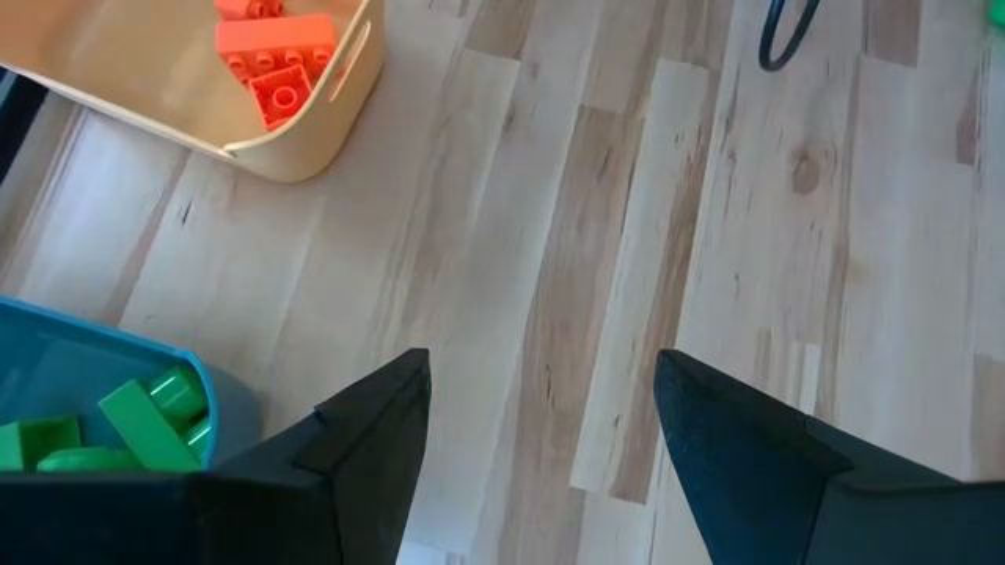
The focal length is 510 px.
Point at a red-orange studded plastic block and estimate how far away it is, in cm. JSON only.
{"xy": [263, 46], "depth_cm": 28.8}
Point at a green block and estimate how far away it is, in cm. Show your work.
Position in the image: (145, 429)
Edge pixels: (130, 449), (167, 421)
Apparent size = sqrt((167 - 130)^2 + (449 - 421)^2) = 46 px
True size ≈ 2.1 cm
Depth = focal length * true size / apparent size = 510 * 2.1 / 46 = 23.3 cm
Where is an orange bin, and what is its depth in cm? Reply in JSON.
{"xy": [120, 54], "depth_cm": 31.1}
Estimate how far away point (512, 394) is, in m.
0.288
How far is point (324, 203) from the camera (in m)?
0.304
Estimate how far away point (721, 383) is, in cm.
8.9
